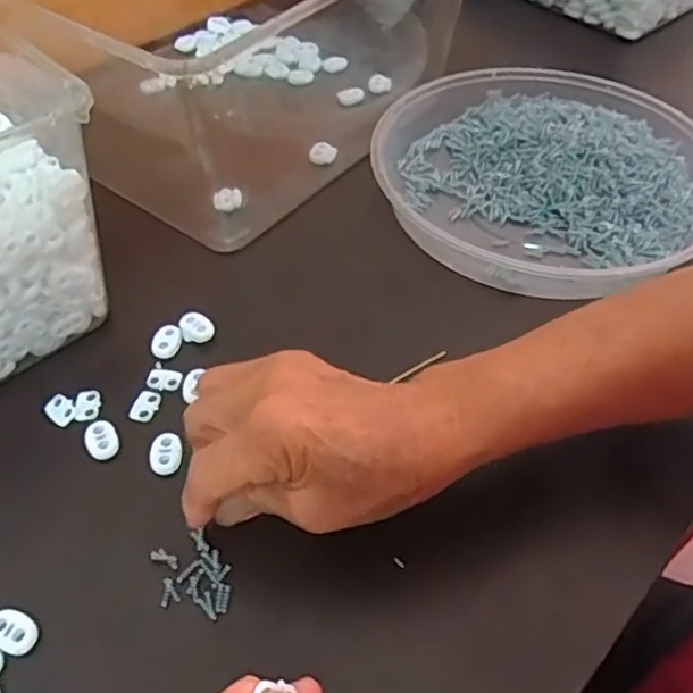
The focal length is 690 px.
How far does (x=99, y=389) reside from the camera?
0.381 metres

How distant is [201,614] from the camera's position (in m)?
0.300

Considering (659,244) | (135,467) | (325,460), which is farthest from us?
(659,244)

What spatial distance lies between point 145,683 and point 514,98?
1.544 feet

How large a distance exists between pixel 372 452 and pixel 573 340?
0.335ft

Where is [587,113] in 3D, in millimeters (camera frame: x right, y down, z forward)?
(179, -173, 504)

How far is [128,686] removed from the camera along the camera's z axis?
11.11 inches

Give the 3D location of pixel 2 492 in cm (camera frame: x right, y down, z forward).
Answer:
(-16.9, 7.2, 33.9)

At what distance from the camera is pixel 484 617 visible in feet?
0.989

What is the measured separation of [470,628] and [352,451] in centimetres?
10.3

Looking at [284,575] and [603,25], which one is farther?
[603,25]

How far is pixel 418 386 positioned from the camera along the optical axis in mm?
289

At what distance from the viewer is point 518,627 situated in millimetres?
298

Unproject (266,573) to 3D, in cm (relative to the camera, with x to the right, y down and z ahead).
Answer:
(-3.6, 10.2, 31.1)

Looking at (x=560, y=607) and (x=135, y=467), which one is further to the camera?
(x=135, y=467)

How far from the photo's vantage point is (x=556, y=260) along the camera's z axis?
44.6 cm

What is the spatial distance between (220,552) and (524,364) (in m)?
0.161

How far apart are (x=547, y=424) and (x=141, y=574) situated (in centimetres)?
19.2

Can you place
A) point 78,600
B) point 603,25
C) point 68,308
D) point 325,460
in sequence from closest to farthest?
point 325,460 < point 78,600 < point 68,308 < point 603,25

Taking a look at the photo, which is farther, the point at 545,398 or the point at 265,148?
the point at 265,148

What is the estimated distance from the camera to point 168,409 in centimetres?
37.2

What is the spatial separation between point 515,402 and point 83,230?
238mm

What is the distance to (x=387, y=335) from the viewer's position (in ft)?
1.525
